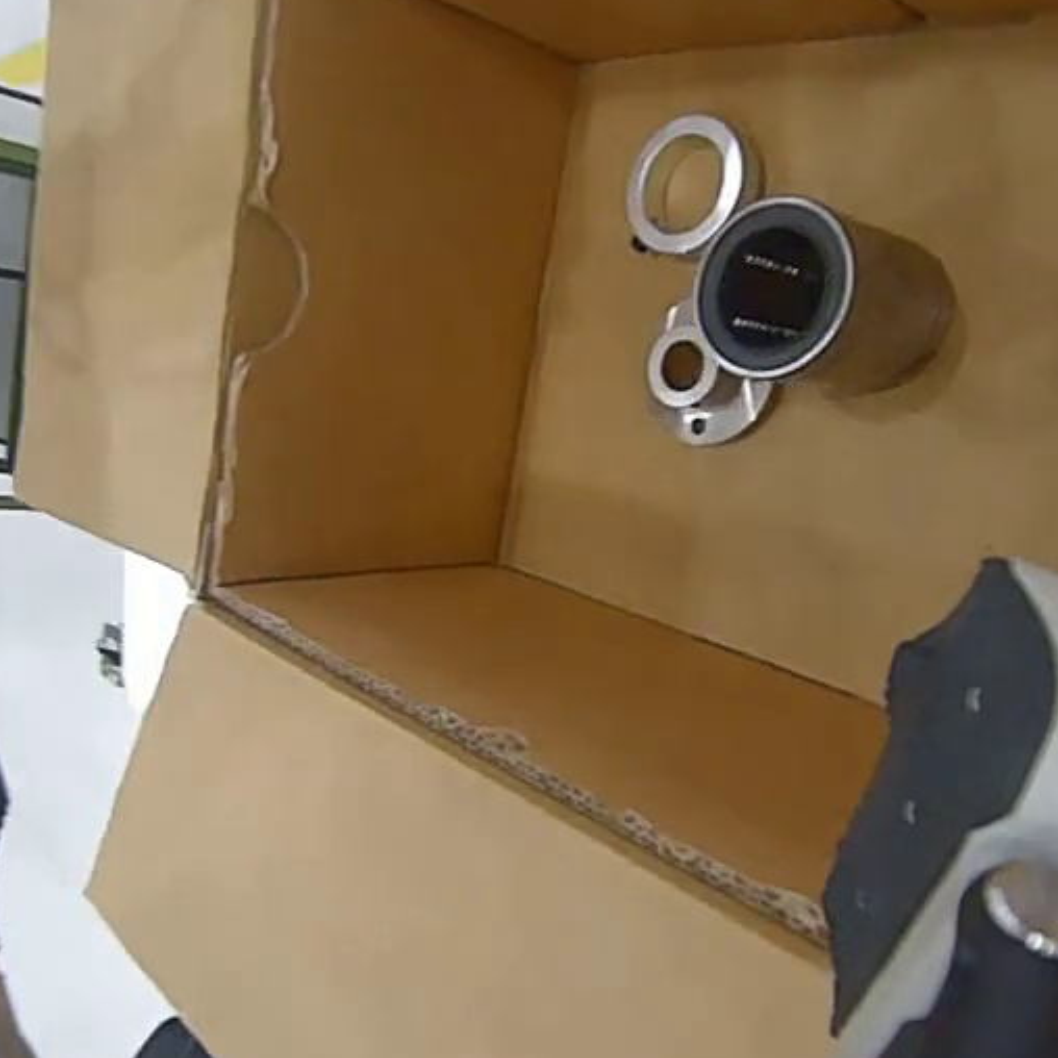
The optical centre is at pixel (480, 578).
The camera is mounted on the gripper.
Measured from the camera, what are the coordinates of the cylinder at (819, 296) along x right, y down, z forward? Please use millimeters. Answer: (105, -80, 278)
